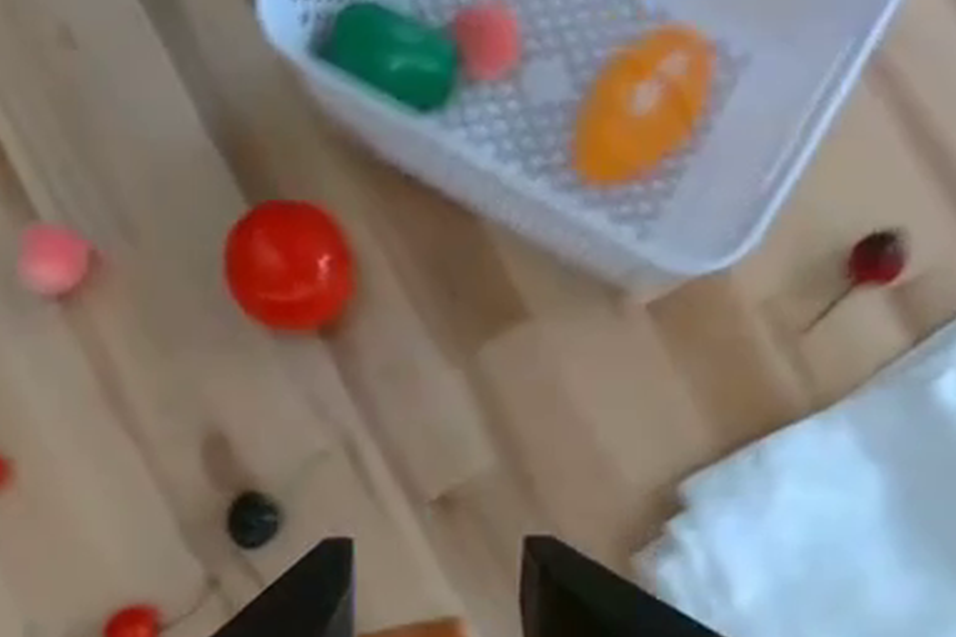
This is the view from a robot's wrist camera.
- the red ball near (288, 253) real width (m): 0.05
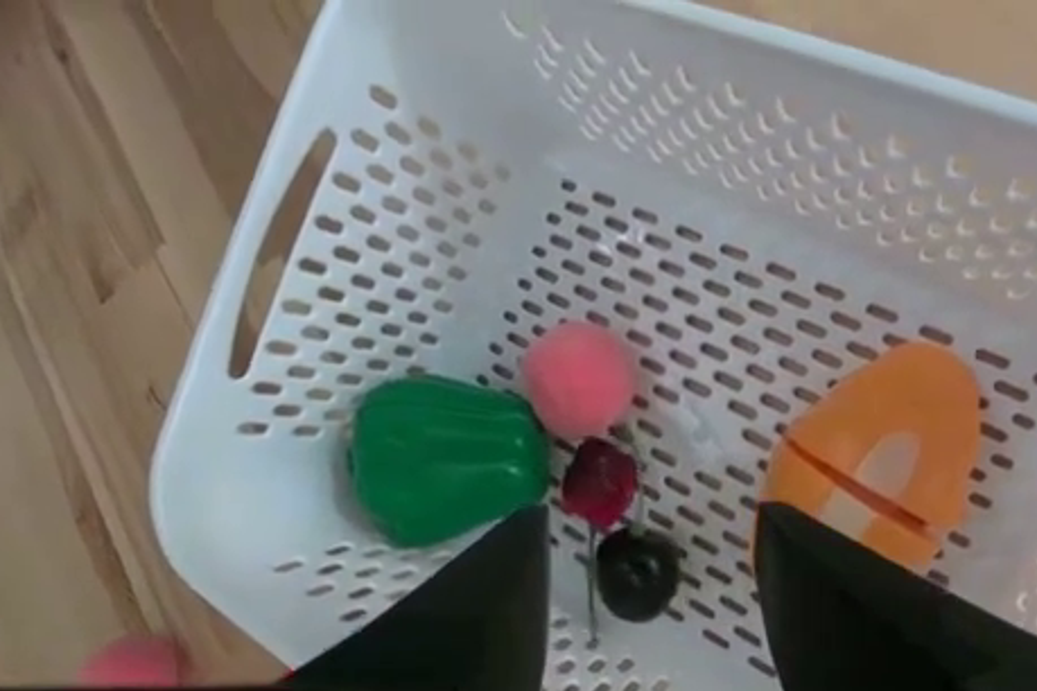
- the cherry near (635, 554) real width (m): 0.02
